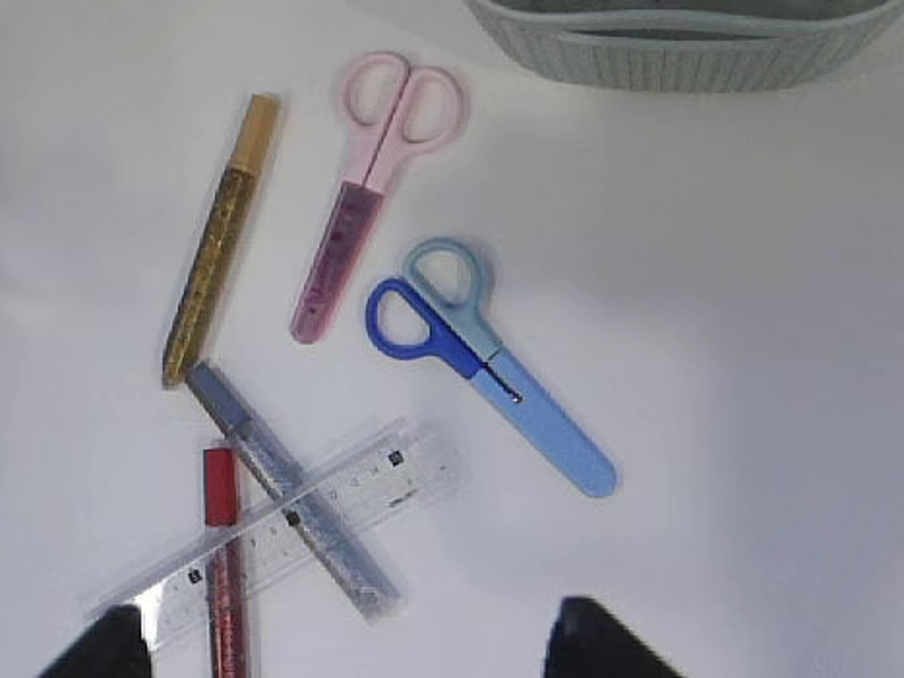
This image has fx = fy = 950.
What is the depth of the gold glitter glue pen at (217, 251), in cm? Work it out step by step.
True span ≈ 12.9 cm
Opposite edges: (173, 386), (268, 96)
Span in pixels = √((268 − 173)² + (386 − 96)²) = 305 px
Distance = focal length × true span ÷ span in pixels = 950 × 12.9 ÷ 305 = 40.2 cm
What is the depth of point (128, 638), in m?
0.105
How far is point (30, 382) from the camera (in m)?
0.442
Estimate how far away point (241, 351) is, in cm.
41.2
